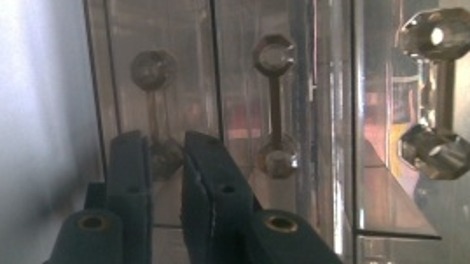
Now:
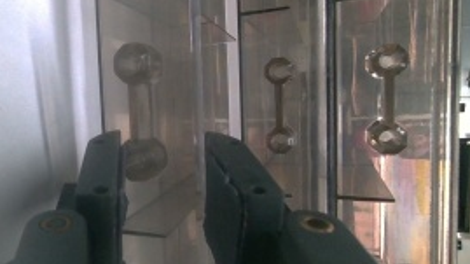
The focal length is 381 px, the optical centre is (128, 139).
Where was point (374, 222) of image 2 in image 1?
out of view
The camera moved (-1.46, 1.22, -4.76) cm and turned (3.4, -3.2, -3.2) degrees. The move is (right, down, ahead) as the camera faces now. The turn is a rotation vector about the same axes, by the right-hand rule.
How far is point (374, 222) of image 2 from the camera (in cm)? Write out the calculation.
Match in image 1: out of view, so can't triangulate
Estimated depth ≈ 13.3 cm
